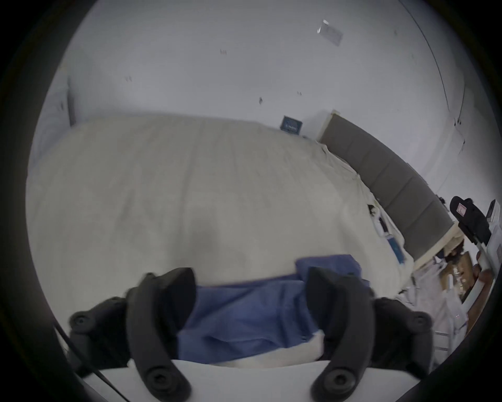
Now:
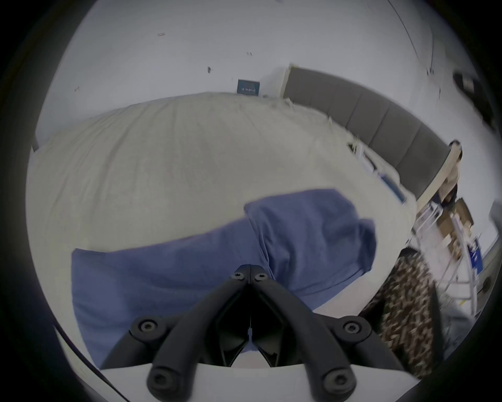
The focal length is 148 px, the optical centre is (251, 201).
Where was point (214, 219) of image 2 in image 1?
[276, 269]
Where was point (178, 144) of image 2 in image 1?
[244, 195]
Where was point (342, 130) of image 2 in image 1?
[366, 191]
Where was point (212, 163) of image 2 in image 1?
[273, 222]
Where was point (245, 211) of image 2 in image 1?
[297, 266]
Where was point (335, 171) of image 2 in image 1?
[353, 235]
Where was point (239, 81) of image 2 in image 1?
[285, 117]
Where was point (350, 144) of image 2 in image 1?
[370, 205]
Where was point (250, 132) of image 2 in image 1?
[297, 191]
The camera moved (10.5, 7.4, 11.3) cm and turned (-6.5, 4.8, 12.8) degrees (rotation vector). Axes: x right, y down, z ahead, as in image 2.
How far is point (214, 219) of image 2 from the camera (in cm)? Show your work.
Same point in image 1: (276, 269)
Lens distortion: too large to triangulate
Estimated depth ~ 19.5 cm
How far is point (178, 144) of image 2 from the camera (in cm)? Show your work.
Same point in image 1: (244, 195)
Lens distortion: too large to triangulate
Estimated depth ~ 29.4 cm
